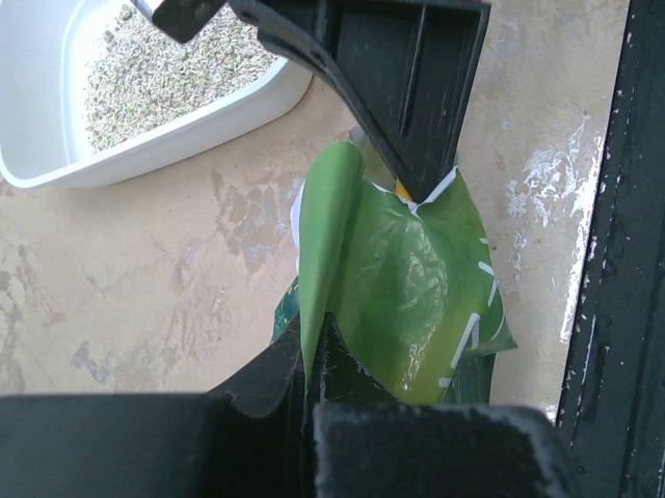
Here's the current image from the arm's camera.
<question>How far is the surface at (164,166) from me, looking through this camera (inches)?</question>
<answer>Approximately 17 in.</answer>
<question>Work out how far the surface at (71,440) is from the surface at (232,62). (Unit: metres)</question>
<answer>Approximately 0.43 m.</answer>
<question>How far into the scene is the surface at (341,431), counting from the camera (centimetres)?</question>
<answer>Approximately 3 cm.</answer>
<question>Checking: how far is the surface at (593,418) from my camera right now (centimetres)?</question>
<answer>Approximately 27 cm.</answer>
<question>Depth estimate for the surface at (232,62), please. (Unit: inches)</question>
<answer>Approximately 16 in.</answer>
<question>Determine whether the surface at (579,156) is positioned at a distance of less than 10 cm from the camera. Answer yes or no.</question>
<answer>No.</answer>
